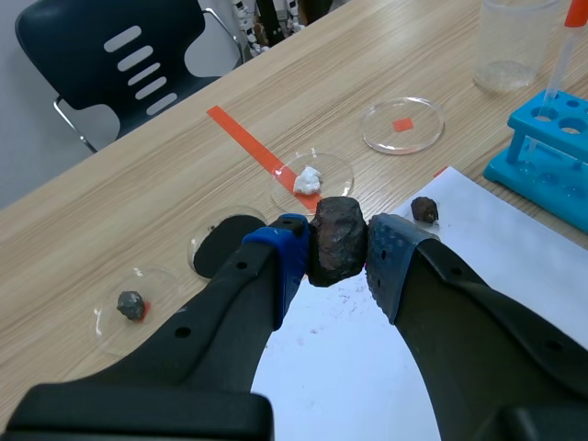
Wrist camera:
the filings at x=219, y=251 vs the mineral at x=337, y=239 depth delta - 10 in
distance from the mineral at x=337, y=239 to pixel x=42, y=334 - 15 in
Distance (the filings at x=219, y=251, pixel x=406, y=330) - 11 in
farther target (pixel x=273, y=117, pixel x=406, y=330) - pixel x=273, y=117
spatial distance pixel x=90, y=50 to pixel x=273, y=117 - 28 in
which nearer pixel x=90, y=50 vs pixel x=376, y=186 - pixel x=376, y=186
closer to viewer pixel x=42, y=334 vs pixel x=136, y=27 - pixel x=42, y=334
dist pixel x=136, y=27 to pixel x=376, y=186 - 37 in
